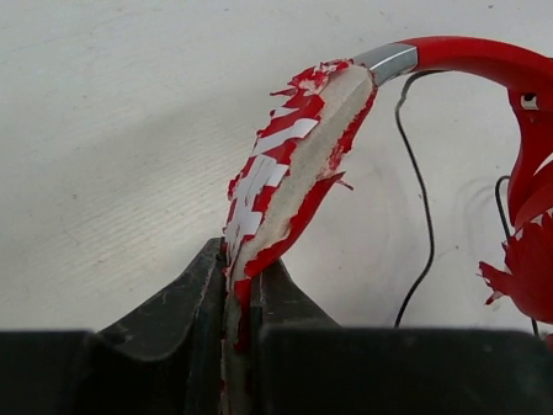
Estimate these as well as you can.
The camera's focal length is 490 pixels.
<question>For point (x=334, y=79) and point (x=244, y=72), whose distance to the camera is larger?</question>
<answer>Point (x=244, y=72).</answer>
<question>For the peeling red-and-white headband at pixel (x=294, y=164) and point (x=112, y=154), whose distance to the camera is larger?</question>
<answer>Point (x=112, y=154).</answer>
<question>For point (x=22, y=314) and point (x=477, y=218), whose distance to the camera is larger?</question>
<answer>Point (x=477, y=218).</answer>
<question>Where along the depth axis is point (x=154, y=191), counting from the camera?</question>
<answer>27.6 centimetres.</answer>
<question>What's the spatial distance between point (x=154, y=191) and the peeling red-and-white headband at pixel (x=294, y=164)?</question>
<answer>18.0 centimetres.</answer>
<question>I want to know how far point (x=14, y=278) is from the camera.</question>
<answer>24.5 centimetres.</answer>
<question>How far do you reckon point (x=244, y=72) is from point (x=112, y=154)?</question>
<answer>9.9 centimetres.</answer>
